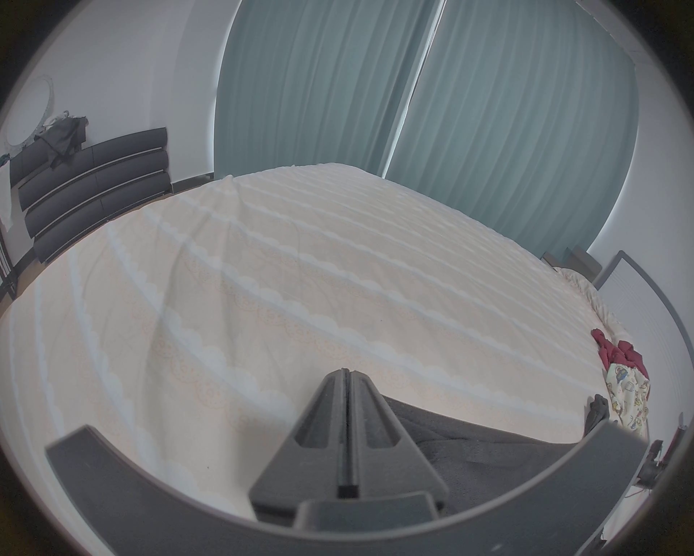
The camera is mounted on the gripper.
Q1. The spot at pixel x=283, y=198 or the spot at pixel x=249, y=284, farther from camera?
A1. spot at pixel x=283, y=198

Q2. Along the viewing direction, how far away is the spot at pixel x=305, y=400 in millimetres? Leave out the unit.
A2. 110

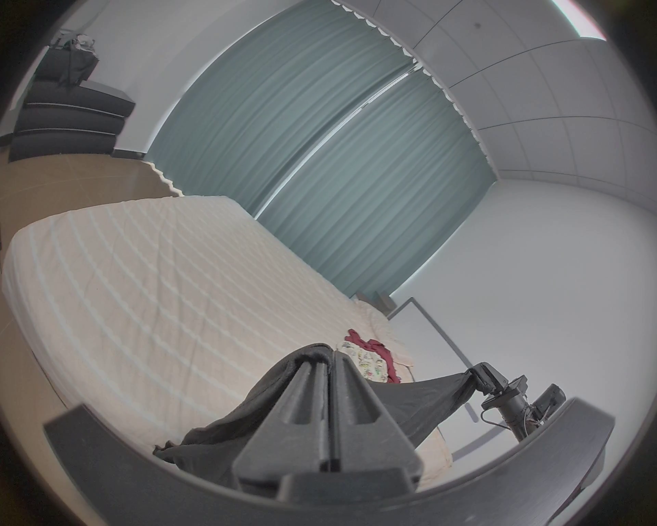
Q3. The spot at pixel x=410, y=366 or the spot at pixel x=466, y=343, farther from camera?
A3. spot at pixel x=410, y=366

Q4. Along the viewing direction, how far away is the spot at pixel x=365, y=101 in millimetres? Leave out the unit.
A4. 1344

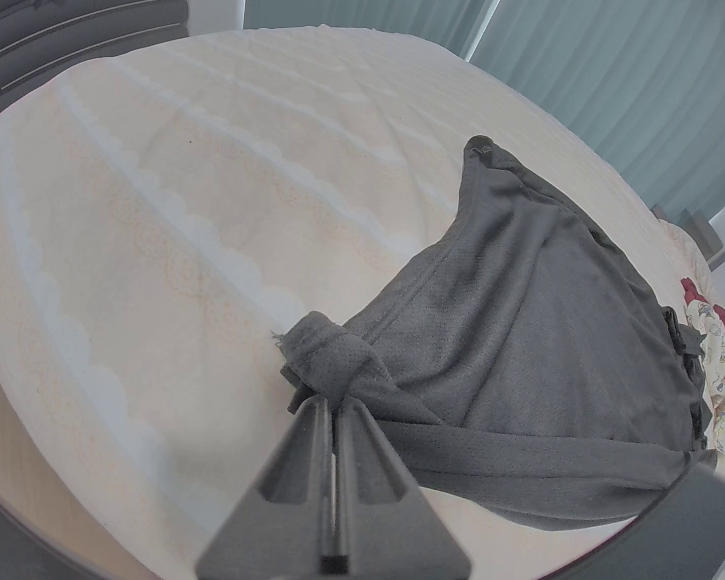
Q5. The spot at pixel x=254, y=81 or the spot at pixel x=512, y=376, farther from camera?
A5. spot at pixel x=254, y=81

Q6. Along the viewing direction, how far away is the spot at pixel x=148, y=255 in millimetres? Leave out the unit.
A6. 98

